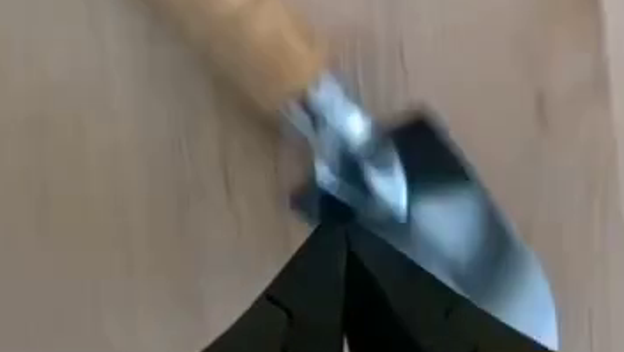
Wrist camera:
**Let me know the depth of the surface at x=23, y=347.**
112 millimeters

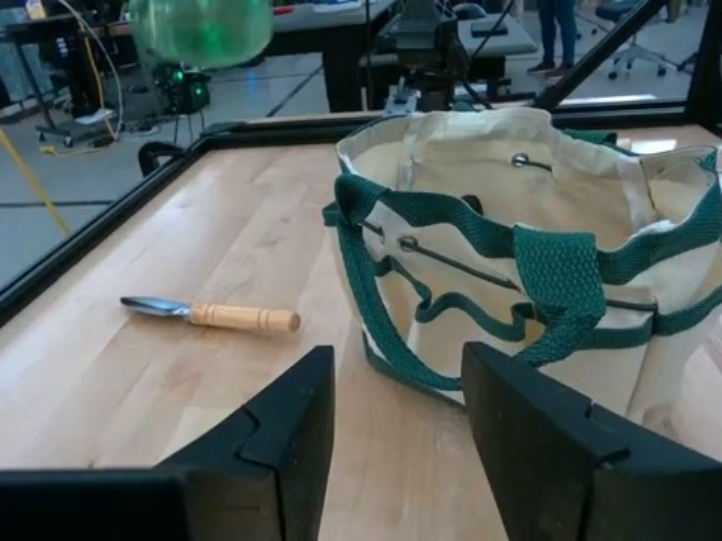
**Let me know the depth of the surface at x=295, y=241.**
486 millimeters

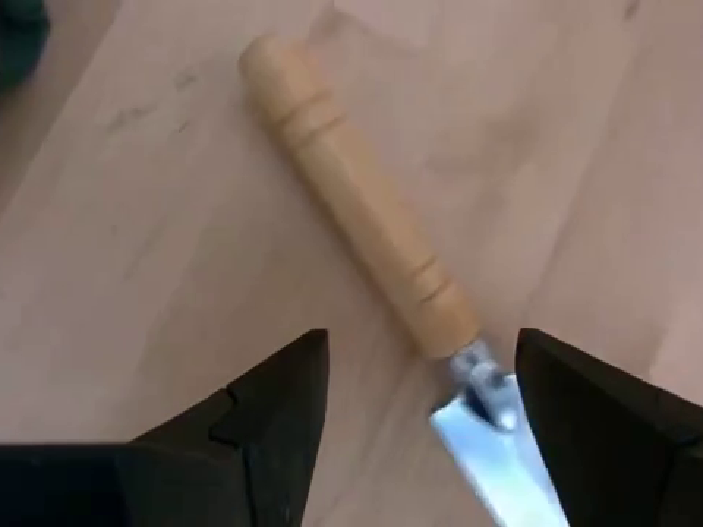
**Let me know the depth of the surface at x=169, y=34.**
129 millimeters

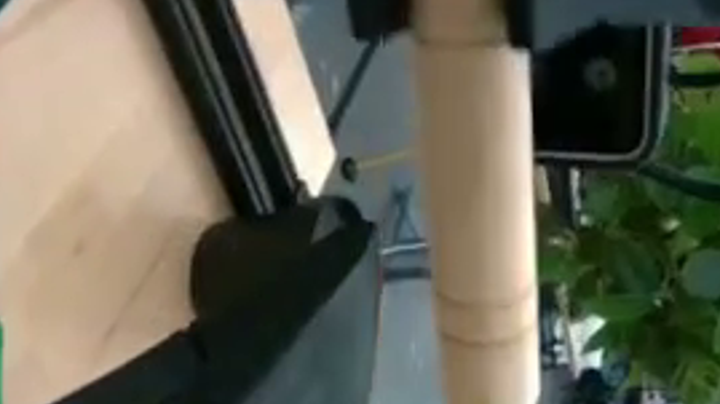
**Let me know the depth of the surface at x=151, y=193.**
563 millimeters

